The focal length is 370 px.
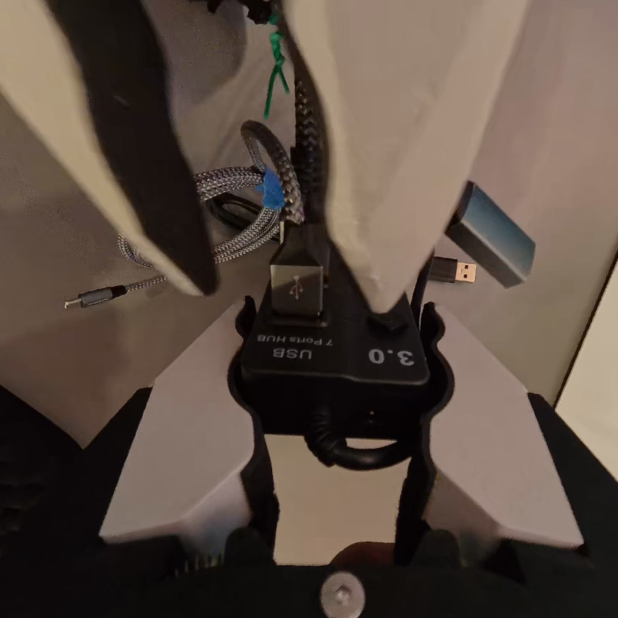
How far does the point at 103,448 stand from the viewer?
77 millimetres

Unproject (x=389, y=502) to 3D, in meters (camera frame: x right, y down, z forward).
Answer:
(0.060, 0.144, 0.256)

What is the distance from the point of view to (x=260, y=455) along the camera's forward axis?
73mm

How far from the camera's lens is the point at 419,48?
3.9 cm

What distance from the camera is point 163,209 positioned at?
7.1 centimetres

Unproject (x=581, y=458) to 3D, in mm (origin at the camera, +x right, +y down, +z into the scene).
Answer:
(55, 30, 67)

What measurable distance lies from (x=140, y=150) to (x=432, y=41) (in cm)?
4.9

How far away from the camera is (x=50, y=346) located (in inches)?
9.85

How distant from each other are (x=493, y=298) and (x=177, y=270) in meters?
0.23

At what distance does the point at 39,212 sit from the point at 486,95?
271mm

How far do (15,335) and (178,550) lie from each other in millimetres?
250

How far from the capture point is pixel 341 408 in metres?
0.09

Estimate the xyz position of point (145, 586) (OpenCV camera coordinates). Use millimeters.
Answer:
(-23, 40, 52)

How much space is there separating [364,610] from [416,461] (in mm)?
37

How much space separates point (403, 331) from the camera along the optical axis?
0.10 m

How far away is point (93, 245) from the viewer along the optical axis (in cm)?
24.5

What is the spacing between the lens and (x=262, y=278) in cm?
24.5
